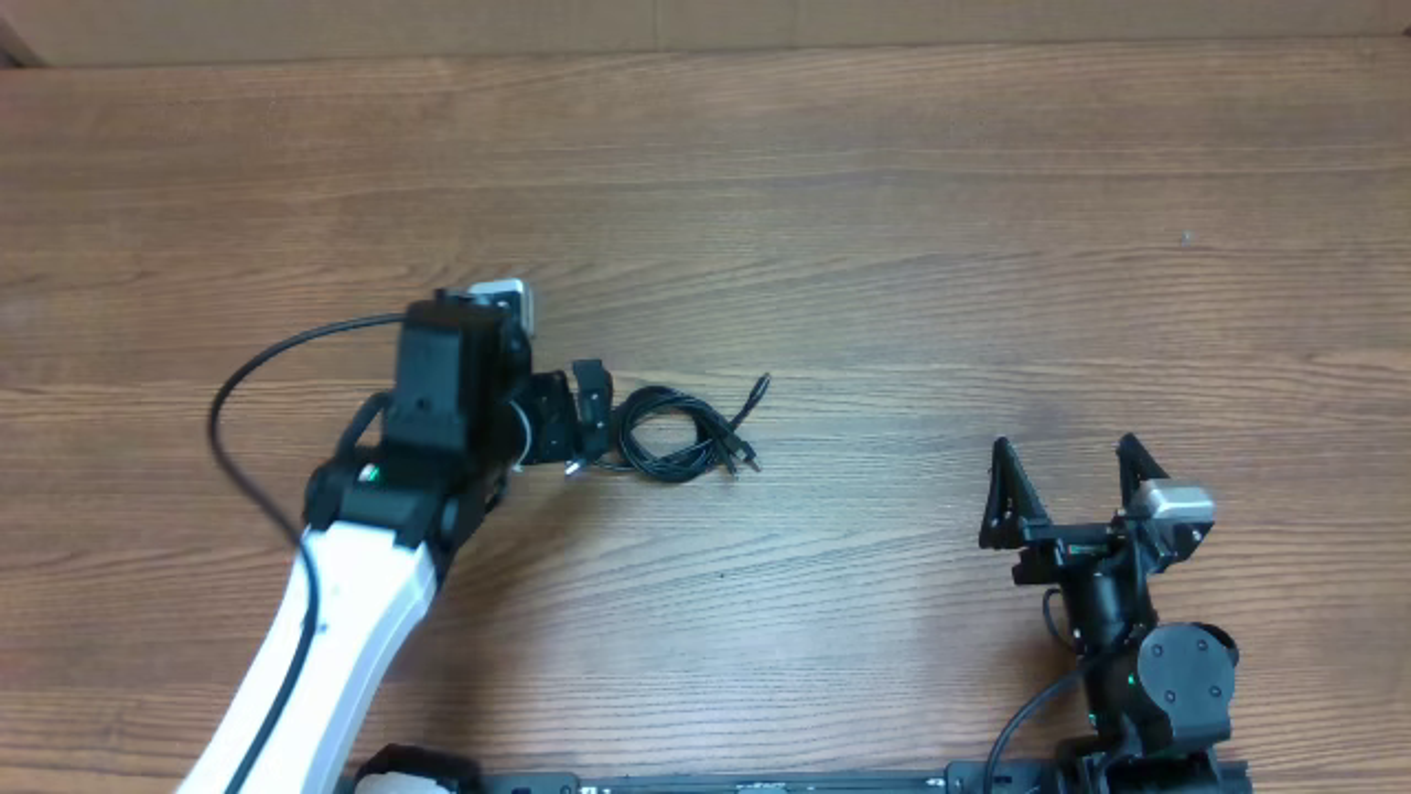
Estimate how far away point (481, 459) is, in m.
0.616
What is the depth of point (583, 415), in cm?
71.2
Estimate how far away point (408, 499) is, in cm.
53.1
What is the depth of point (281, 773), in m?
0.437
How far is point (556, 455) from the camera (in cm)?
70.2
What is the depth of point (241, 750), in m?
0.441
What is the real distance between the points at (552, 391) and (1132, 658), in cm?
40.4
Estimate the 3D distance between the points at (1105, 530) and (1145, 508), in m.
0.090
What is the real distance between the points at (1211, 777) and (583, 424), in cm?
46.8
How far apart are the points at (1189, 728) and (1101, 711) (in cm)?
9.1
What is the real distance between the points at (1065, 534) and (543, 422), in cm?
36.4
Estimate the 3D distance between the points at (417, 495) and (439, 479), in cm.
1.5
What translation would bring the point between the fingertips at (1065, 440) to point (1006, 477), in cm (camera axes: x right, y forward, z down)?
-4.8, -1.2, 2.7
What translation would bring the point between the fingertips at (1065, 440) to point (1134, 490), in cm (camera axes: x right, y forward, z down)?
5.3, 0.5, 3.8
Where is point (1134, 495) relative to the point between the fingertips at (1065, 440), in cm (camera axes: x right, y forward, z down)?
5.3, 0.5, 4.1
